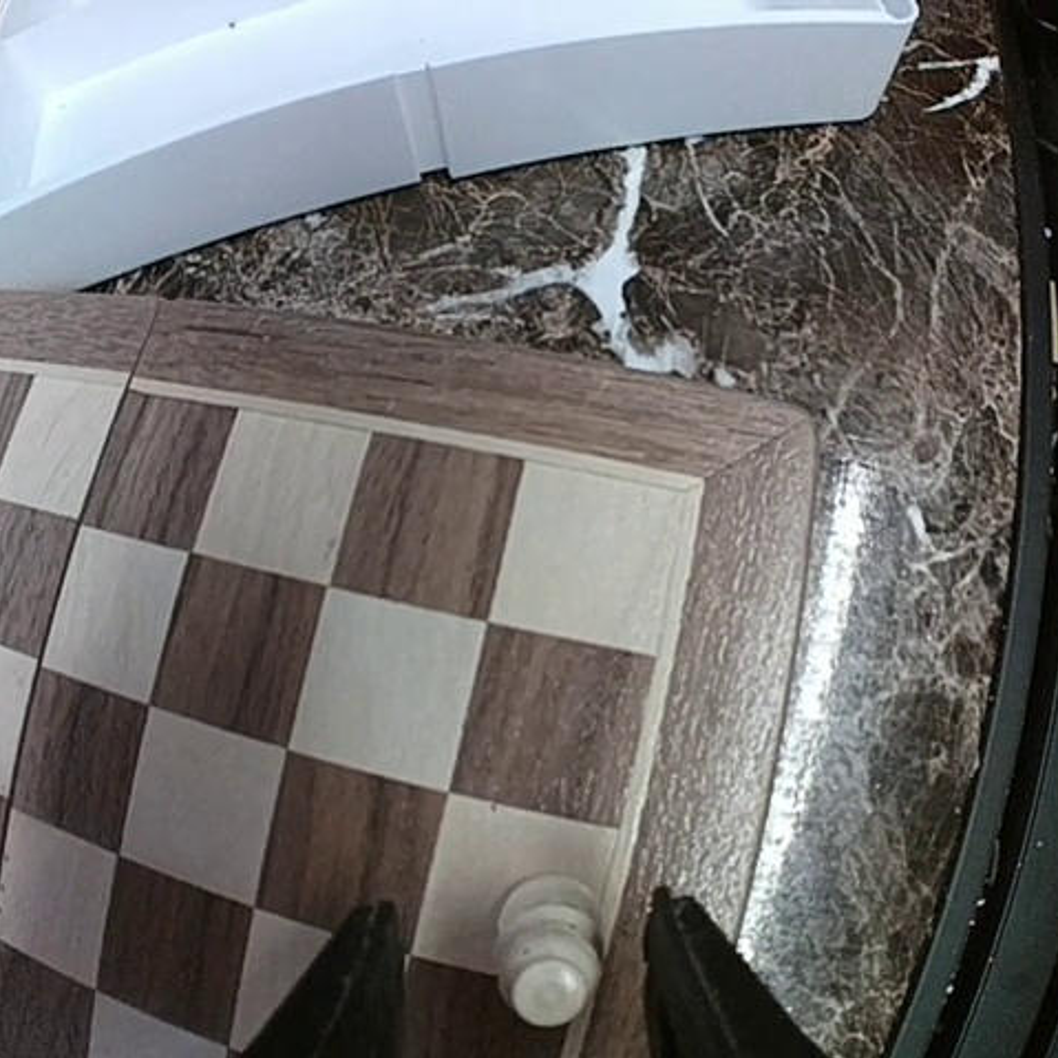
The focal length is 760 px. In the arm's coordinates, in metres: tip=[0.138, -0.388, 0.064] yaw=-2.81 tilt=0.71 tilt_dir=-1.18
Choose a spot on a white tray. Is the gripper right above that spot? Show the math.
White tray: at (208, 122)
Spot straight below the gripper: (524, 935)
Offset right in the image ~ -0.071 m
Offset up in the image ~ 0.160 m
Image right, in the arm's axes = (cos(yaw), sin(yaw)) = (cos(-2.81), sin(-2.81)) = (-0.946, -0.326)
Image up, in the arm's axes = (-sin(yaw), cos(yaw)) = (0.326, -0.946)
Move = offset right * image right + offset up * image up = -0.071 * (-0.946, -0.326) + 0.160 * (0.326, -0.946) = (0.119, -0.128) m
Goal = tip + move = (0.138, -0.388) + (0.119, -0.128) = (0.257, -0.516) m
Distance to move = sqrt(0.119**2 + (-0.128)**2) = 0.175 m
Lined up (within 0.02 m)? 0.175 >= 0.02, so no
